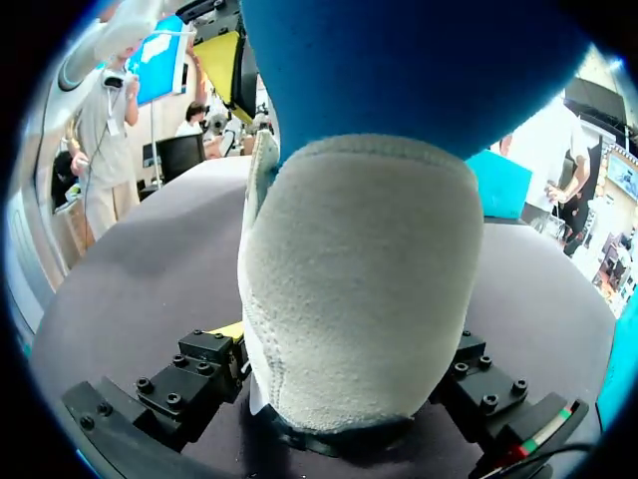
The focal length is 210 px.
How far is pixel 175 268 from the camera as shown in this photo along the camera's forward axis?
171mm

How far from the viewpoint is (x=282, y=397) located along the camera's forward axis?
0.166 ft

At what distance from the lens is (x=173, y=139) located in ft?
3.365

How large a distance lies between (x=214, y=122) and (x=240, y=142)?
666mm

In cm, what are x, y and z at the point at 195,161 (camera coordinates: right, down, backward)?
(-100.1, -61.7, -120.9)

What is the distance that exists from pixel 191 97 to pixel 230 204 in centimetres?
449.5

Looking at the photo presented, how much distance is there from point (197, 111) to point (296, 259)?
9.415ft

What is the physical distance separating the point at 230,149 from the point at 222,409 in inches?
141.12

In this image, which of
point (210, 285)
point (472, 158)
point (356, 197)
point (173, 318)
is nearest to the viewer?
point (356, 197)

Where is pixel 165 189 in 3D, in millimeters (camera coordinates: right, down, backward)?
(-431, -146, -402)

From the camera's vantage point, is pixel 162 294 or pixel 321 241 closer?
pixel 321 241

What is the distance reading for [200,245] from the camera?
0.687ft

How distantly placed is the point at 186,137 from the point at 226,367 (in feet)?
5.331

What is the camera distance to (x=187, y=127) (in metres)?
1.770

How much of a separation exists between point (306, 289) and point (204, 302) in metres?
0.142

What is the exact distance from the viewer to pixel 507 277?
192 mm

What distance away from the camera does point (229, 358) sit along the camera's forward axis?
0.215 ft

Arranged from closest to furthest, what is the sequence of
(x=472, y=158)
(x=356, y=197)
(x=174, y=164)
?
(x=356, y=197) < (x=472, y=158) < (x=174, y=164)

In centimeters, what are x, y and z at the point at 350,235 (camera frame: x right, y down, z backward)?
(0.4, -0.2, -4.4)

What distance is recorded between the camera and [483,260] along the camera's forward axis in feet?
0.728

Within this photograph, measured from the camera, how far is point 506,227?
33.5cm

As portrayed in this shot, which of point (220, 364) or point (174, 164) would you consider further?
point (174, 164)
